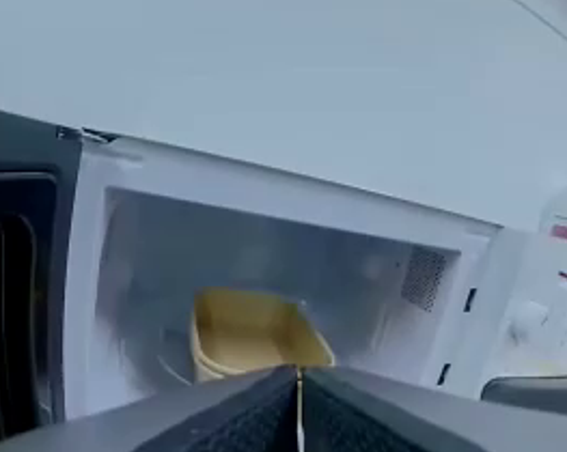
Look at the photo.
[request] Seen from the camera, which is farther off, the spot at pixel (311, 199) or the spot at pixel (111, 201)?
[reply] spot at pixel (311, 199)
[request] Need depth of the spot at pixel (490, 326) from the camera. In cm, please. Just the number.
[reply] 26.9
[request] Determine whether the spot at pixel (348, 207) is positioned farther from the camera than the spot at pixel (317, 386). (yes/no)
[reply] yes
[request] What's the camera's distance to the spot at pixel (341, 397) (cm)? Just the number.
[reply] 8.8
[request] Give me the depth of the spot at pixel (296, 384). In cm, please. Just the number.
[reply] 10.4
[request] How far is the spot at pixel (348, 207) from the spot at pixel (317, 386) (cm)? Just the number.
[reply] 15.8
[request] Using depth, how far is the spot at pixel (296, 384) from the spot at pixel (311, 199) (cm)? Just the number.
[reply] 14.4
